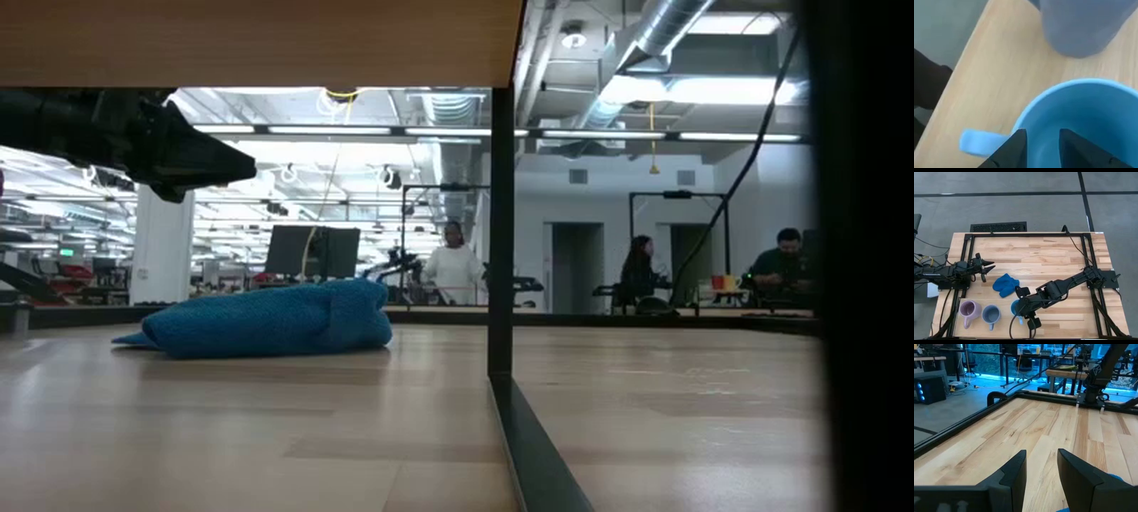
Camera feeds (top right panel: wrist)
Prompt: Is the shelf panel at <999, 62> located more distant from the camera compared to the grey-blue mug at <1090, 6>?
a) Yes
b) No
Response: a

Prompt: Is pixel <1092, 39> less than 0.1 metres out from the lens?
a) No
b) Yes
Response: a

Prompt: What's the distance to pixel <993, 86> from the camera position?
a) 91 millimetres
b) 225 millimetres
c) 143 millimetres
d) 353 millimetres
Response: b

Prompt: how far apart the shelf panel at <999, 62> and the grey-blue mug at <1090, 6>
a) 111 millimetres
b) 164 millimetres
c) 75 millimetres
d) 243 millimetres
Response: a

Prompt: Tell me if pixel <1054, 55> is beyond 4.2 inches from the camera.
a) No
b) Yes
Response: b

